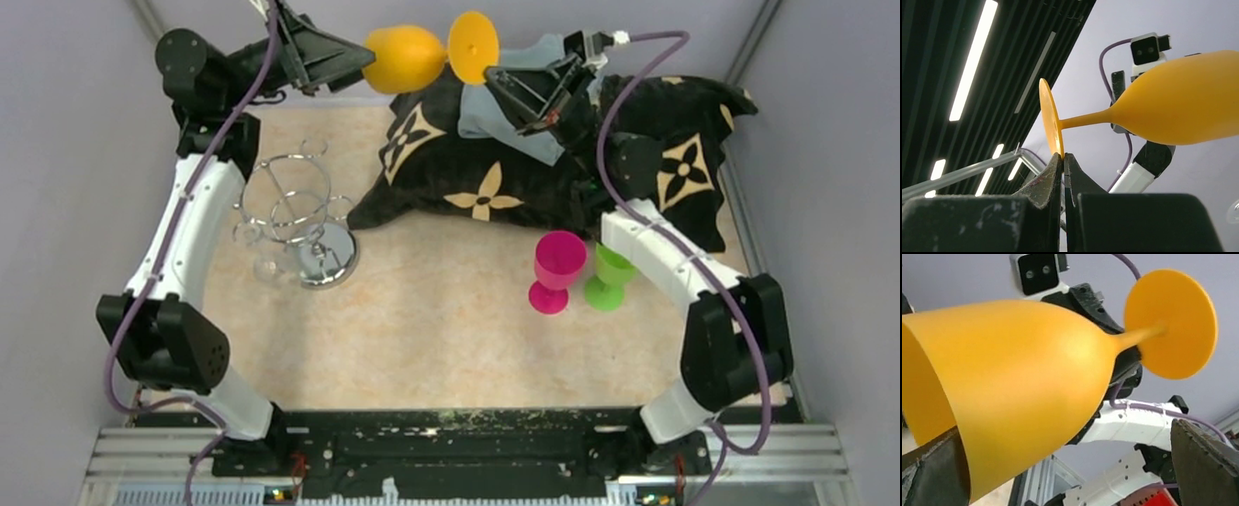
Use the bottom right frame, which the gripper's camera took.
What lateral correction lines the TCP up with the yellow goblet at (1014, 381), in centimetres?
2.5cm left.
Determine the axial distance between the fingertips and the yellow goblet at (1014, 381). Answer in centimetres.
1.2cm.
